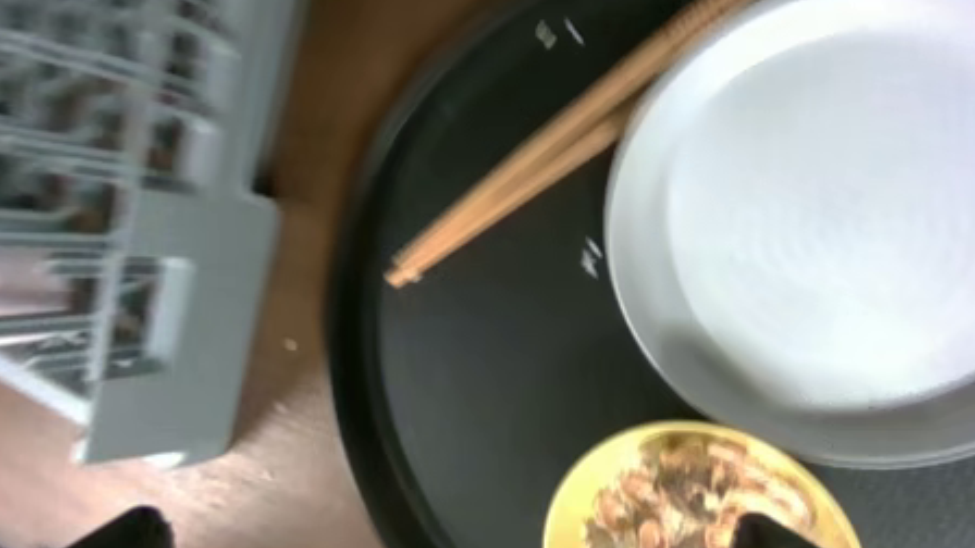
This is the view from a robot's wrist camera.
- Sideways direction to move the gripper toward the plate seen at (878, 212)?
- right
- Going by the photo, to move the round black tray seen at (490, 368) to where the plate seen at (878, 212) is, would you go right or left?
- right
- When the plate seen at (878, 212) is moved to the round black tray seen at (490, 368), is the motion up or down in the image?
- down
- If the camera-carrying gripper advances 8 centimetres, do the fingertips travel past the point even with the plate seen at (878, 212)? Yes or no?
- no
